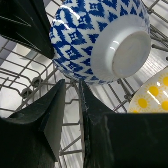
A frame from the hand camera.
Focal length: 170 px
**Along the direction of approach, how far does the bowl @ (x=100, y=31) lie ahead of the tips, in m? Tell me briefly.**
About 0.031 m.

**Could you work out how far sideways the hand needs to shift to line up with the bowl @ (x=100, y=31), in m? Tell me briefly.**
Roughly 0.024 m right for the bowl @ (x=100, y=31).

